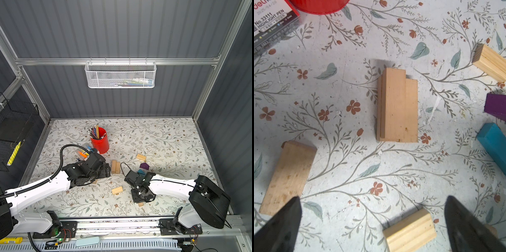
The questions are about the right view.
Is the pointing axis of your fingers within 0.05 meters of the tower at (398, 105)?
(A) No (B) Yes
(B) Yes
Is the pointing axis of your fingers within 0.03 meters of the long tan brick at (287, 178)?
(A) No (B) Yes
(A) No
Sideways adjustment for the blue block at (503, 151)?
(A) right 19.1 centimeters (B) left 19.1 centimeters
(A) right 19.1 centimeters
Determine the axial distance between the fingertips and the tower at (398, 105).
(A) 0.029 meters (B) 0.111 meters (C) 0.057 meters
(B) 0.111 meters
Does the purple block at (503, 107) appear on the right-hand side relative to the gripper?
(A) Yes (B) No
(A) Yes
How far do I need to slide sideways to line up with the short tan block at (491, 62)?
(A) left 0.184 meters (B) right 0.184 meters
(B) right 0.184 meters
